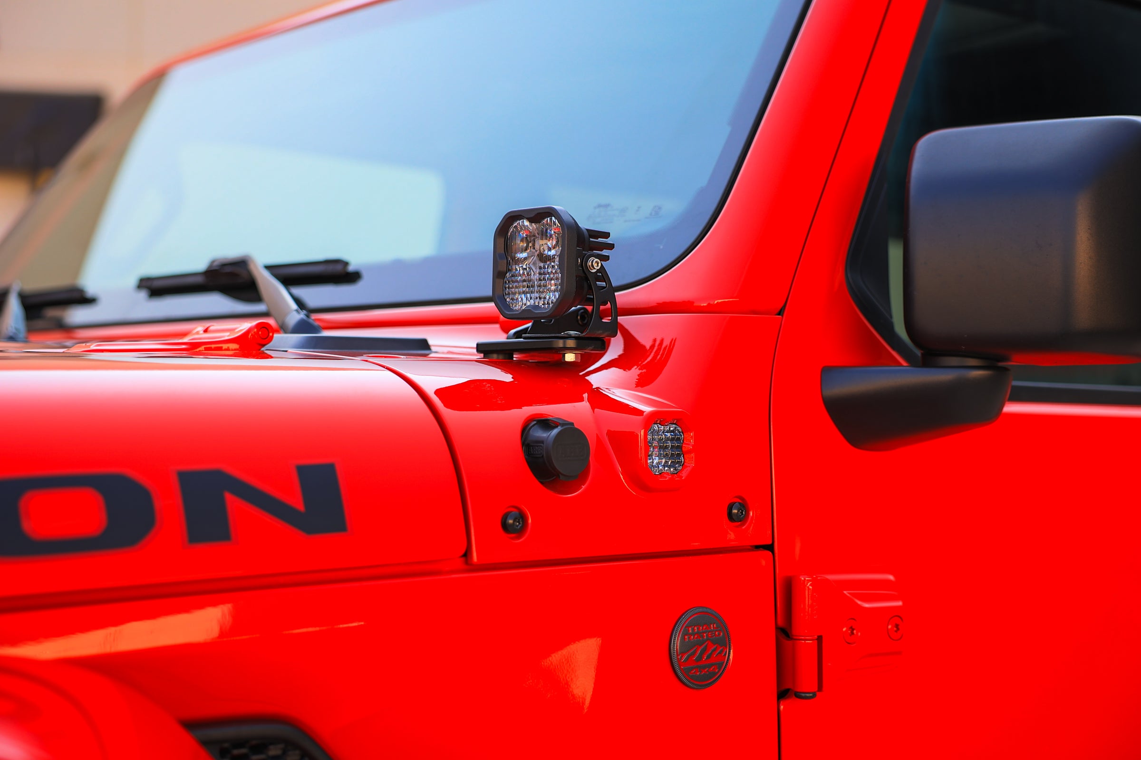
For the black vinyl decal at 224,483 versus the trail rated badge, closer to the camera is the black vinyl decal.
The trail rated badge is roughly 0.06 metres across.
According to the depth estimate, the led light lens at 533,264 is 1.40 metres from the camera.
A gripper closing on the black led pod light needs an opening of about 0.09 metres.
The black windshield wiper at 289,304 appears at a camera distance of 1.68 metres.
